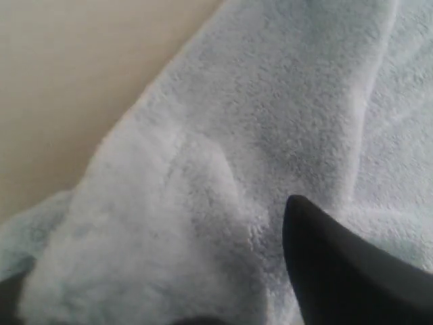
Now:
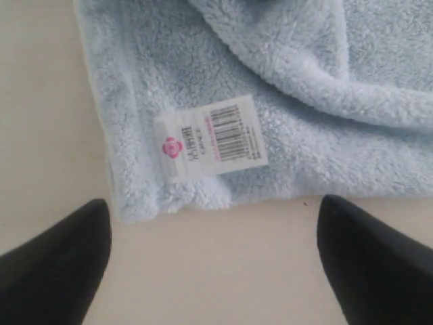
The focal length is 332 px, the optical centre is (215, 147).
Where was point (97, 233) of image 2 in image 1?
on the gripper
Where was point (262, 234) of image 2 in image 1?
out of view
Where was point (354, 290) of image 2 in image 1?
on the gripper
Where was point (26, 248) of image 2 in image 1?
on the gripper
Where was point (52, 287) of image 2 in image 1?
on the gripper
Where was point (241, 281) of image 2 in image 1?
out of view
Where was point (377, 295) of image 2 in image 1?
on the gripper
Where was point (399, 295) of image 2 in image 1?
on the gripper
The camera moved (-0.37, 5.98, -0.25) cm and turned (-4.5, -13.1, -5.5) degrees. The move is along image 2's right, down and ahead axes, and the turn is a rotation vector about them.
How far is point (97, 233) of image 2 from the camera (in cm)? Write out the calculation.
Match in image 1: it moves with the camera, so can't triangulate
Estimated depth ≈ 10.7 cm
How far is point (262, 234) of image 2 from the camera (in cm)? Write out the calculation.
Match in image 1: out of view, so can't triangulate
Estimated depth ≈ 19.8 cm
